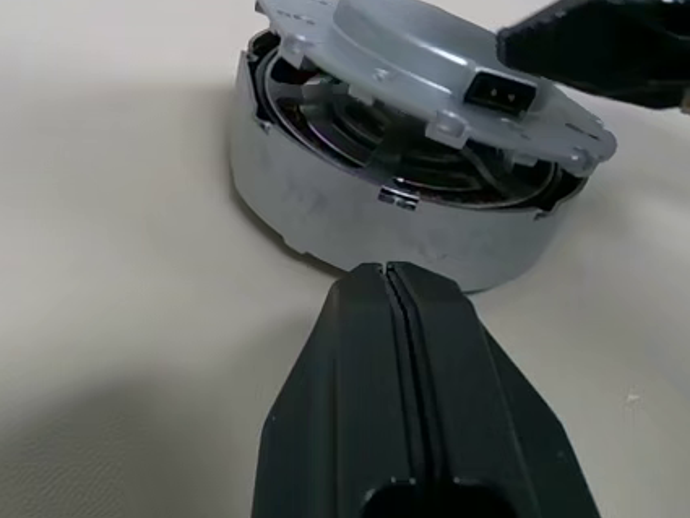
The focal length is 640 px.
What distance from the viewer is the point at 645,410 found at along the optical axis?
13.5 centimetres

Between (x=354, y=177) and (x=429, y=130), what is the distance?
0.017 meters

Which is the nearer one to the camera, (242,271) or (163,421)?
(163,421)

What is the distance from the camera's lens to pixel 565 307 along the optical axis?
6.07 inches

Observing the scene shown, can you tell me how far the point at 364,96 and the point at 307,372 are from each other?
0.070 meters

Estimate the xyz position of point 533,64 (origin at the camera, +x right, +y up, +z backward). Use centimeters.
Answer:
(3.1, 3.2, -10.4)

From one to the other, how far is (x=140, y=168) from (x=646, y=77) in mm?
109

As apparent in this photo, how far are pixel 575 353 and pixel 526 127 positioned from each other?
0.053 meters

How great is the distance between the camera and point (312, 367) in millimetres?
72

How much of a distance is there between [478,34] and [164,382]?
9.6 centimetres

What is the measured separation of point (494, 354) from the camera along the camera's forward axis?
2.81 inches

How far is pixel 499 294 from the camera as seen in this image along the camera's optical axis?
0.152m

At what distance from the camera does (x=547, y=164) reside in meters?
0.140

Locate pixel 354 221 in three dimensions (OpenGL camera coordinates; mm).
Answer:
(2, 8, -131)

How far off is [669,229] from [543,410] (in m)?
0.153

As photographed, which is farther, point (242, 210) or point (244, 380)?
point (242, 210)

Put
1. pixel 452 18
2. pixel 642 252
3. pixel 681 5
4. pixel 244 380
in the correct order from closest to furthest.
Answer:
1. pixel 681 5
2. pixel 244 380
3. pixel 452 18
4. pixel 642 252

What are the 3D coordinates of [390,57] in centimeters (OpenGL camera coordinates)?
(0.9, 4.1, -12.7)

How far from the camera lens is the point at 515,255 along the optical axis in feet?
0.466

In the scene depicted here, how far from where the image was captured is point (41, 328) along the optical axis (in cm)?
10.8

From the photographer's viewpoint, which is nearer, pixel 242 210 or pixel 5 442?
pixel 5 442

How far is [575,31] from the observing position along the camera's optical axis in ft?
0.314

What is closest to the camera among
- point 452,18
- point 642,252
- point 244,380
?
point 244,380
